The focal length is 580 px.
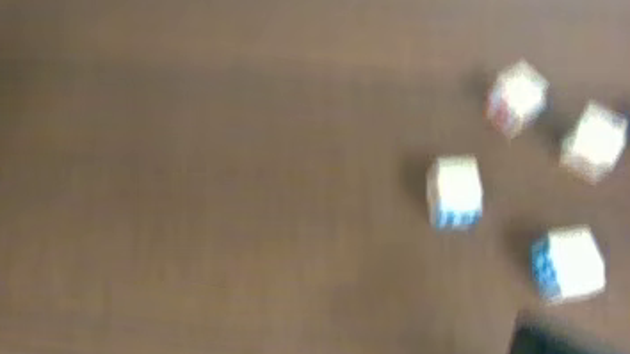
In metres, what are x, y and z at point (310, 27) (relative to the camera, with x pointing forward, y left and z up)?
(0.533, 0.005, 0.138)

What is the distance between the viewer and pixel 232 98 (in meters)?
0.489

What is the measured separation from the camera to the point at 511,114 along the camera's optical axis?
49.4 centimetres

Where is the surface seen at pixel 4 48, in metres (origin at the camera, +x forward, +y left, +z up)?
(0.487, 0.282, 0.117)

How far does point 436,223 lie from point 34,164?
1.049ft

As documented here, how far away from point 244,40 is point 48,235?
24.1 cm

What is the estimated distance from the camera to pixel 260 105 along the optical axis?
490 millimetres

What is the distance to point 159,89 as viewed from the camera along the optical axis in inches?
19.10

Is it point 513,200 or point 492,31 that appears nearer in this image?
point 513,200

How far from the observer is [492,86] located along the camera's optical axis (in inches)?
20.45

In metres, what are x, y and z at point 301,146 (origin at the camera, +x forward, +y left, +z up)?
(0.476, 0.012, 0.025)

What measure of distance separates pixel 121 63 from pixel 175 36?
0.181ft

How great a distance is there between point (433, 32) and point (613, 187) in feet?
0.637

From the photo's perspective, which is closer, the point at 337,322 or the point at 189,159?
the point at 337,322

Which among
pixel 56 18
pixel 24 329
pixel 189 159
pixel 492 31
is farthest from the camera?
pixel 492 31

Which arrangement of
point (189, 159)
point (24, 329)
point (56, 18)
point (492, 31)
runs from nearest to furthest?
point (24, 329) < point (189, 159) < point (56, 18) < point (492, 31)

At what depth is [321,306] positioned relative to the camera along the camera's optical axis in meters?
0.421

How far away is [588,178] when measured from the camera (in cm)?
49.1

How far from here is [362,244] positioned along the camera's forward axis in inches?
17.51

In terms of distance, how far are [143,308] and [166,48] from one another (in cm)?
23.4

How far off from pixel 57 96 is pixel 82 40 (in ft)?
0.212

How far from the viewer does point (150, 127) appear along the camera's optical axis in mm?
468

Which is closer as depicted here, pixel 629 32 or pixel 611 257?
pixel 611 257
